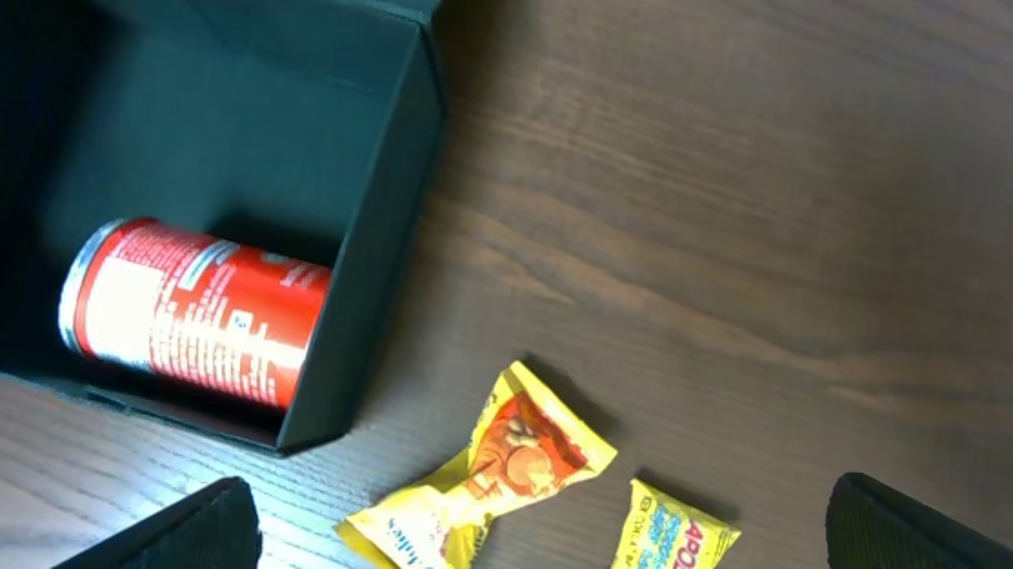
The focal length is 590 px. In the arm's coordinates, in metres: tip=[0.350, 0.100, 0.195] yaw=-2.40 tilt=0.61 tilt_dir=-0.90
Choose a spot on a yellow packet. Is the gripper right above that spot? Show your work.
Yellow packet: at (531, 453)
Going straight down, the gripper lands at: (517, 454)
Gap right in the image ≈ 0.007 m
Gap up in the image ≈ 0.000 m
Image right, in the arm's axes = (cos(yaw), sin(yaw)) = (cos(-2.40), sin(-2.40)) = (-0.737, -0.675)
Image up, in the arm's axes = (-sin(yaw), cos(yaw)) = (0.675, -0.737)
Move = gap right * image right + gap up * image up = 0.007 * (-0.737, -0.675) + 0.000 * (0.675, -0.737) = (-0.005, -0.005) m
New position = tip + move = (0.350, 0.100) + (-0.005, -0.005) = (0.345, 0.095) m
Distance to move = sqrt((-0.005)^2 + (-0.005)^2) = 0.007 m
Lined up (within 0.02 m)? 0.007 < 0.02, so yes
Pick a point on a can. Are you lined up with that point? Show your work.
Can: at (193, 308)
Going straight down, the gripper lands at: (517, 454)
Gap right in the image ≈ -0.129 m
Gap up in the image ≈ 0.058 m
Image right, in the arm's axes = (cos(yaw), sin(yaw)) = (cos(-2.40), sin(-2.40)) = (-0.737, -0.675)
Image up, in the arm's axes = (-sin(yaw), cos(yaw)) = (0.675, -0.737)
Move = gap right * image right + gap up * image up = -0.129 * (-0.737, -0.675) + 0.058 * (0.675, -0.737) = (0.134, 0.044) m
New position = tip + move = (0.350, 0.100) + (0.134, 0.044) = (0.484, 0.144) m
Distance to move = sqrt(0.134^2 + 0.044^2) = 0.141 m
Lined up (within 0.02 m)? 0.141 >= 0.02, so no
